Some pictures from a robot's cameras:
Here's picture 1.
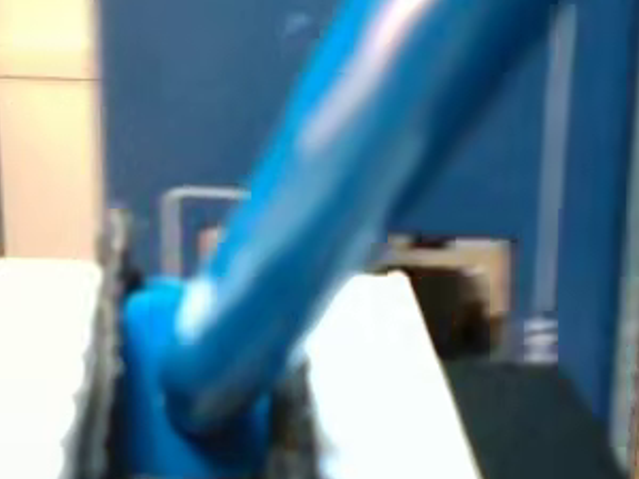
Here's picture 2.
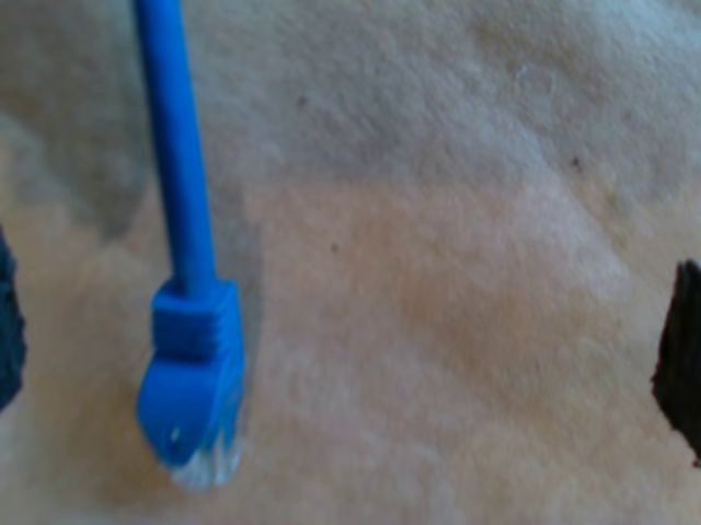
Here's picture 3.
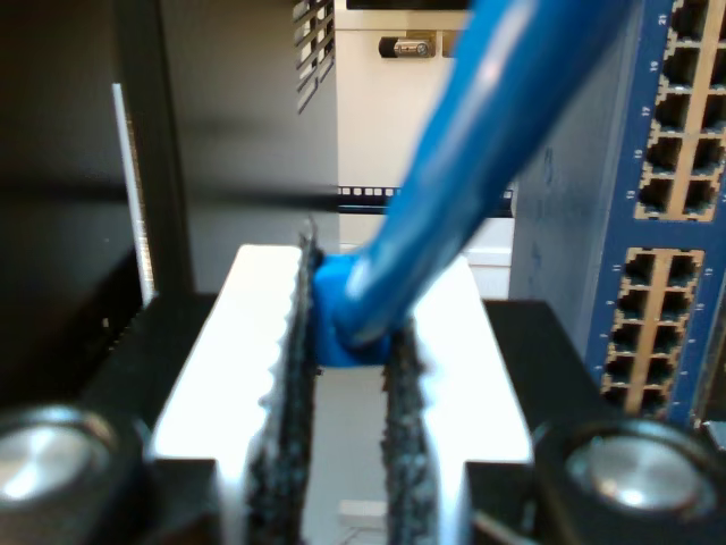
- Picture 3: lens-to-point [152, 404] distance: 0.072m
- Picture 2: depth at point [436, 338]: 0.118m
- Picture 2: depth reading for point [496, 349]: 0.120m
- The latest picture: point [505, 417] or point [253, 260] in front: point [505, 417]
